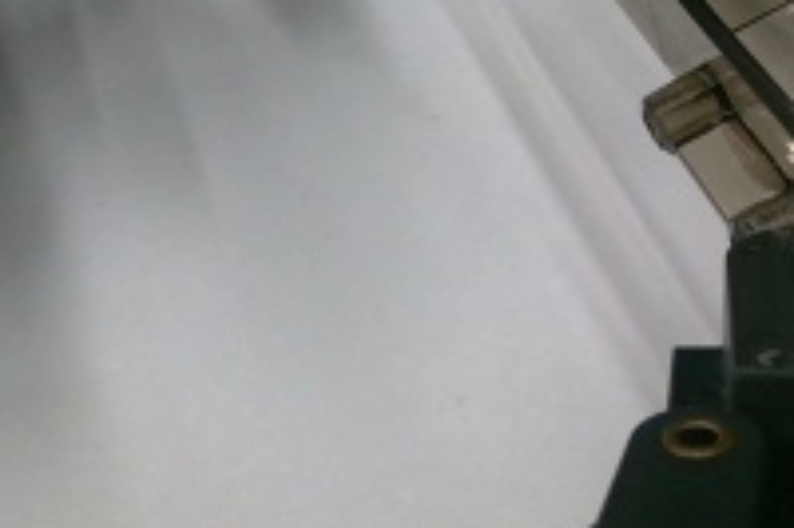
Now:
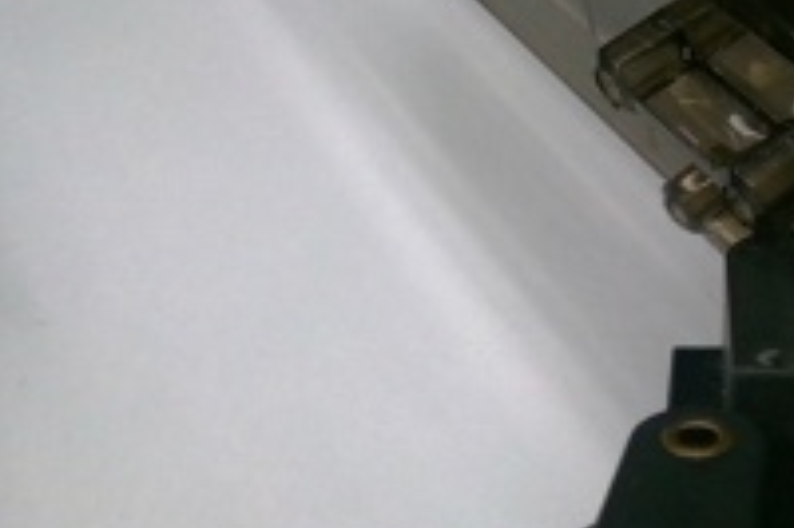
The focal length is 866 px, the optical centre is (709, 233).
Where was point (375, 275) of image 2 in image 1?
hidden
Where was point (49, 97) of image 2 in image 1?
out of view
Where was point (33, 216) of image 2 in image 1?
[418, 37]
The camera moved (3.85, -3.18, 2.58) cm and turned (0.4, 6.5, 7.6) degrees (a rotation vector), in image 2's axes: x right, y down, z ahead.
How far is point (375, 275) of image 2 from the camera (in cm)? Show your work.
In image 1: hidden, so can't triangulate
Depth by eye ≈ 16.1 cm
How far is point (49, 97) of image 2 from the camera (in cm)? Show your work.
In image 1: out of view, so can't triangulate
Depth by eye ≈ 19.6 cm
